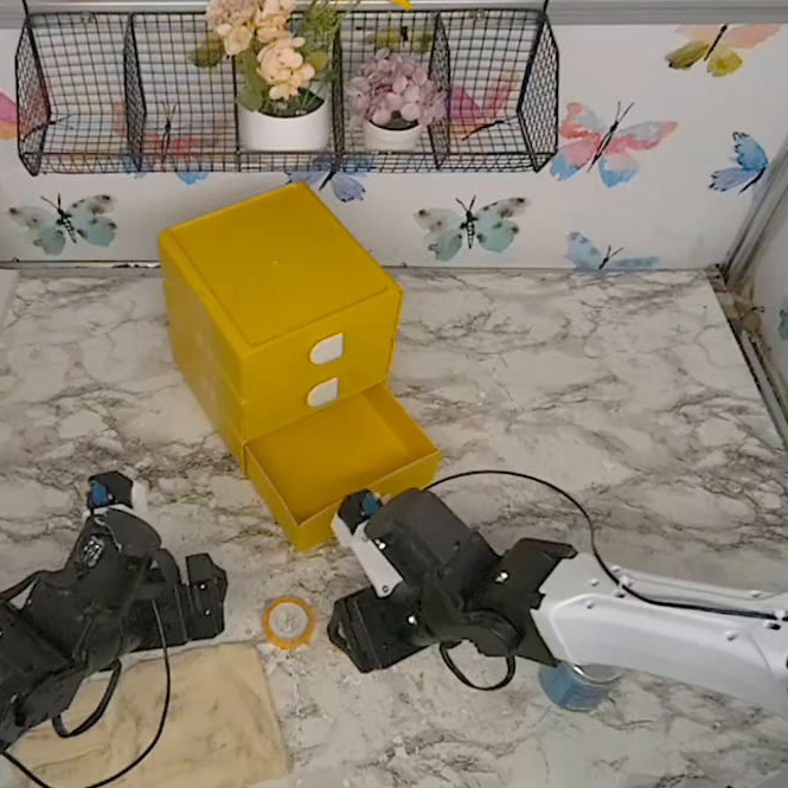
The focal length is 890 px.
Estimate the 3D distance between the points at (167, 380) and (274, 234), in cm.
25.8
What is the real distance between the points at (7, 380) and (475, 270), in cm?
65.4
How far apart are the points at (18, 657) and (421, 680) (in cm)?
46.0
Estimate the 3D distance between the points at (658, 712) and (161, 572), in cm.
51.1
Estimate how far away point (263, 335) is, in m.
0.872
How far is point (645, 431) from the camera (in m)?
1.070
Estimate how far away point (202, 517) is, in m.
0.998
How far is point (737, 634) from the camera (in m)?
0.502
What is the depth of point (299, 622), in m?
0.917
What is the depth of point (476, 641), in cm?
65.7
